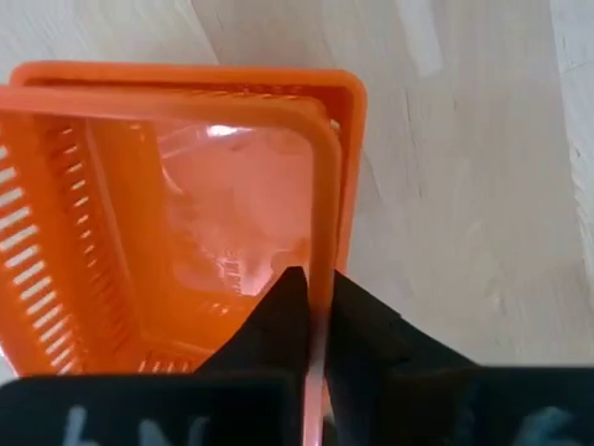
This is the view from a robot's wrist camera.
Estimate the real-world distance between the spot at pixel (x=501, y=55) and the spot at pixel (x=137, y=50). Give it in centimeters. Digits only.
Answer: 15.8
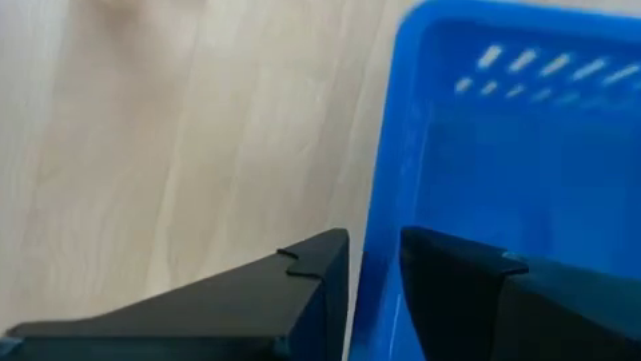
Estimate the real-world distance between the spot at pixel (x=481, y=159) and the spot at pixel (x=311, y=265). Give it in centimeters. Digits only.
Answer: 9.5
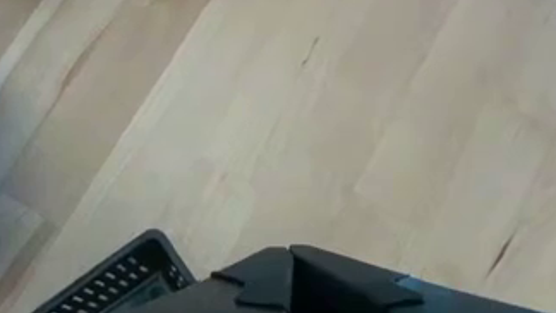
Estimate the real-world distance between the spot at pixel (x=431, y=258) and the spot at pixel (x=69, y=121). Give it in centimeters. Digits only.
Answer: 24.0
